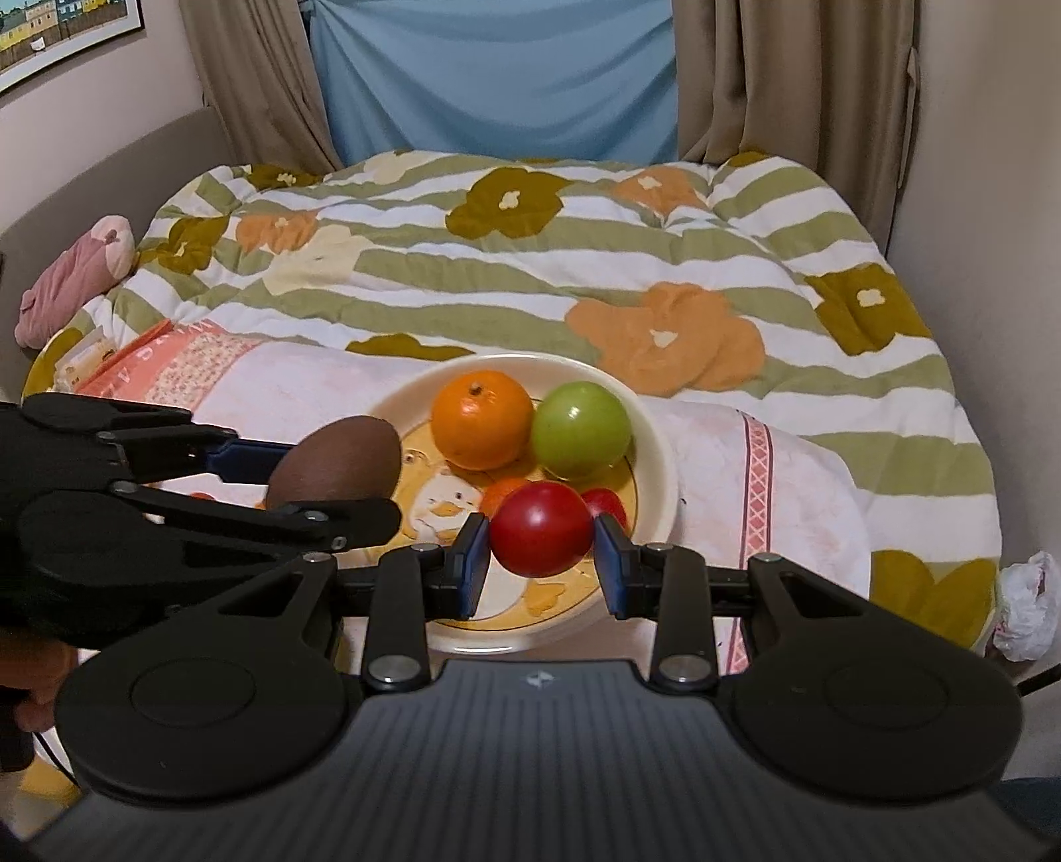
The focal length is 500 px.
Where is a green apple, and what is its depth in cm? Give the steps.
Position in the image: (580, 432)
Edges: (533, 449), (624, 408)
Apparent size = √((624 − 533)² + (449 − 408)²) = 100 px
Real size ≈ 5.5 cm
Depth = focal length × real size / apparent size = 500 × 5.5 / 100 = 27.5 cm
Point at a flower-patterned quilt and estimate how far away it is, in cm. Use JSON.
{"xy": [735, 286], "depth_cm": 69.0}
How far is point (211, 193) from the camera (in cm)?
109.5
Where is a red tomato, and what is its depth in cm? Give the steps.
Position in the image: (543, 525)
Edges: (518, 489), (562, 571)
Apparent size = √((562 − 518)² + (571 − 489)²) = 93 px
Real size ≈ 2.7 cm
Depth = focal length × real size / apparent size = 500 × 2.7 / 93 = 14.5 cm
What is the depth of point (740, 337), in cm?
62.7
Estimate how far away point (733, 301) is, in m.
0.676
